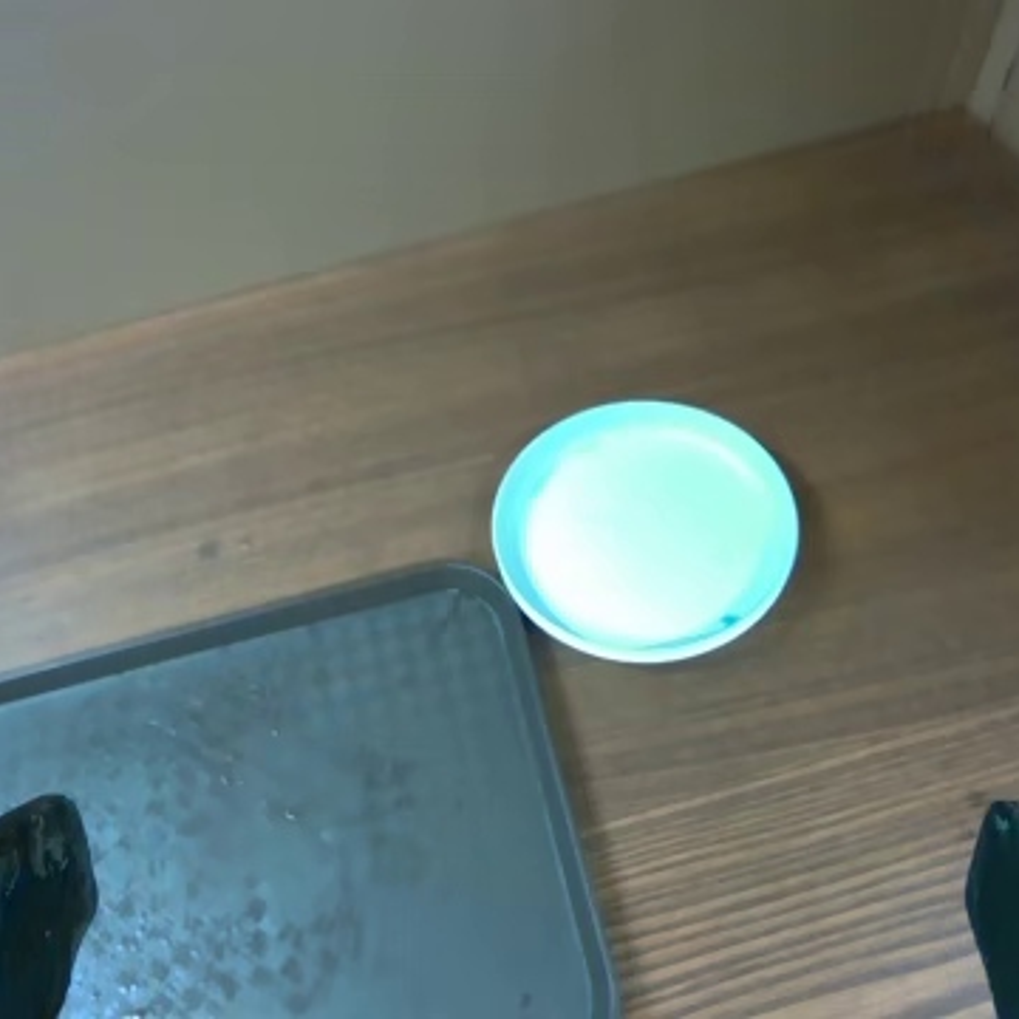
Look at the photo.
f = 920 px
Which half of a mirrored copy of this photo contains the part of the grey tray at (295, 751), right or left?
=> right
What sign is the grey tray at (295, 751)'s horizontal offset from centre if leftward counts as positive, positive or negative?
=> positive
